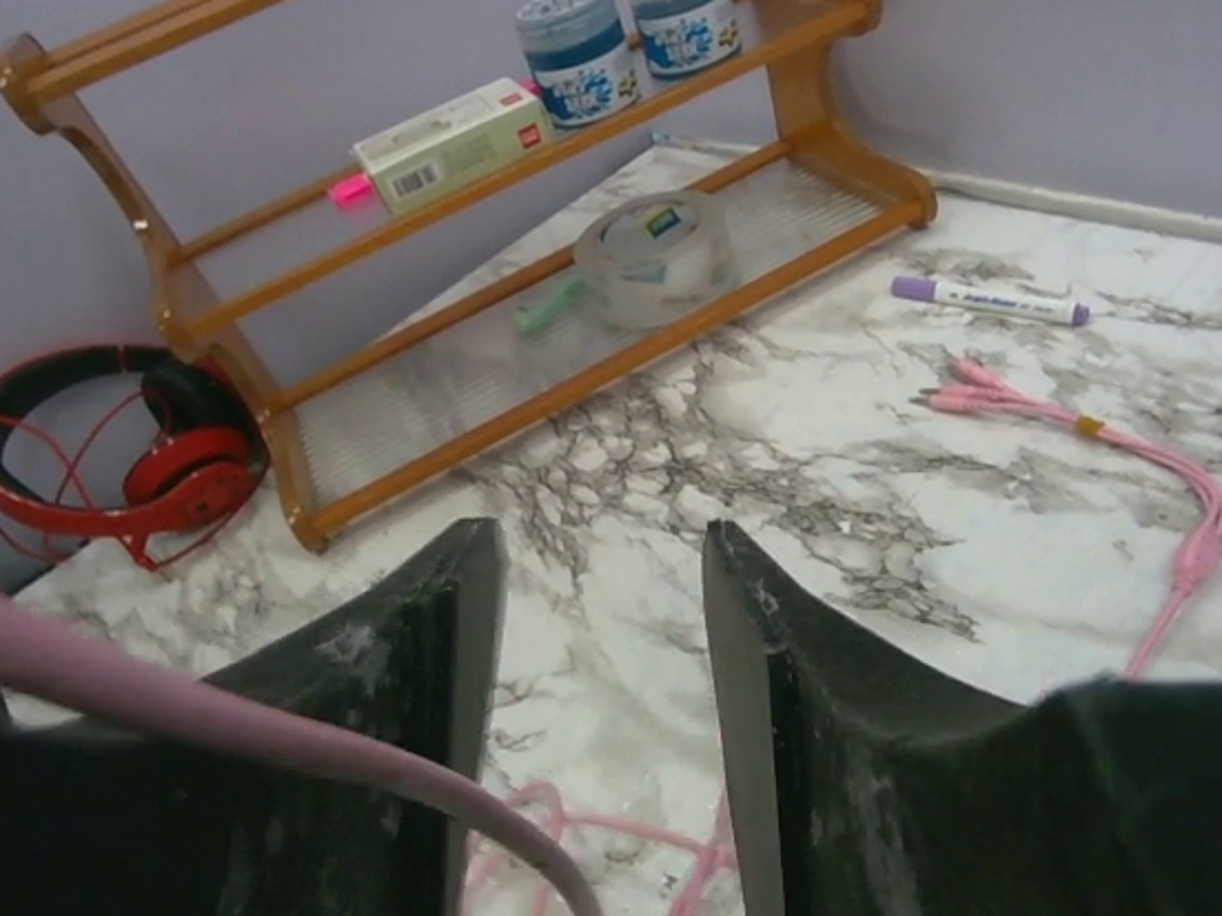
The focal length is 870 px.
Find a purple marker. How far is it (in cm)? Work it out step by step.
Location: (990, 300)
Edge pixels: (893, 283), (1090, 315)
Span in pixels = √((1090 - 893)² + (315 - 283)²) = 200 px
Actual span ≈ 12.3 cm
Depth = focal length × actual span / span in pixels = 870 × 12.3 / 200 = 53.5 cm
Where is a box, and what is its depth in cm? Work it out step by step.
Location: (453, 143)
Edge pixels: (373, 182), (541, 103)
Span in pixels = √((541 - 373)² + (182 - 103)²) = 186 px
Actual span ≈ 11.3 cm
Depth = focal length × actual span / span in pixels = 870 × 11.3 / 186 = 52.9 cm
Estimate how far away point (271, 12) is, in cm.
66.3
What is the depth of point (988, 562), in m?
0.416
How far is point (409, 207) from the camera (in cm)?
52.8
